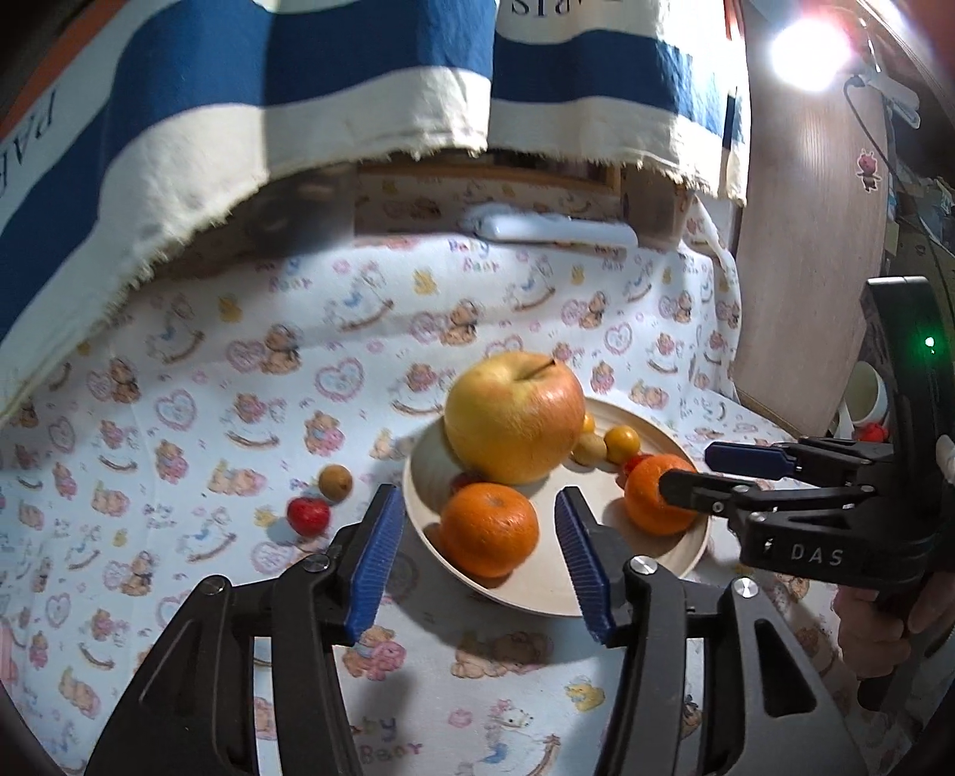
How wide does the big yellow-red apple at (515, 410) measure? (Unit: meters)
Close to 0.080 meters.
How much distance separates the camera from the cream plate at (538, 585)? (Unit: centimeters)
About 17.1 centimeters from the camera.
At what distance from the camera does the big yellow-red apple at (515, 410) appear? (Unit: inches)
That's 7.6 inches.
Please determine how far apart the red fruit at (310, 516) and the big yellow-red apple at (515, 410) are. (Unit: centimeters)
13.0 centimeters
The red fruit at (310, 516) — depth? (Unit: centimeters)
The depth is 18.6 centimeters.
